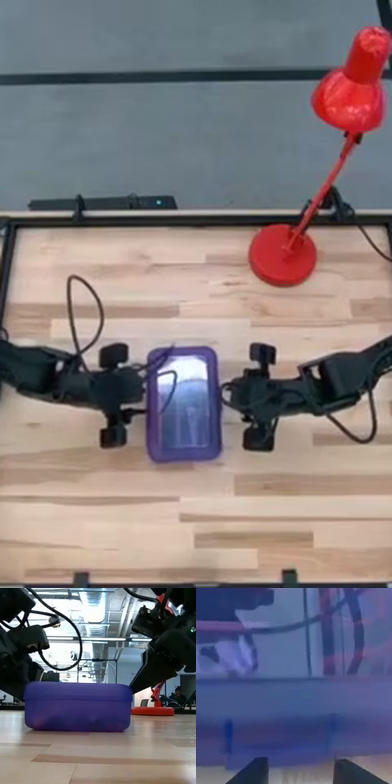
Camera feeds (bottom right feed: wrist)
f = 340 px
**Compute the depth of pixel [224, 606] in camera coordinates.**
18.1 centimeters.

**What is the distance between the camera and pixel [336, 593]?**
19.6 centimeters.

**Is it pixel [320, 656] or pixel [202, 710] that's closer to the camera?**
Pixel [202, 710].

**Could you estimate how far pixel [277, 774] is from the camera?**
16.3 centimeters.

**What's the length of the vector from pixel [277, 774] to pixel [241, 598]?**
9.5 centimeters.

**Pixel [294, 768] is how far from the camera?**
16.6 centimeters.

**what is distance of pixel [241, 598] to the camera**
18.5 centimeters.

